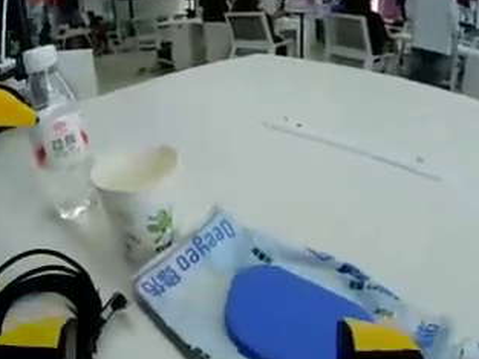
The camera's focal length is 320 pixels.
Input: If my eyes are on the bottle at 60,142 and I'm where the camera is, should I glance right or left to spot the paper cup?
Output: Right.
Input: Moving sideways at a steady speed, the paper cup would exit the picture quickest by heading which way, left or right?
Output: Left.
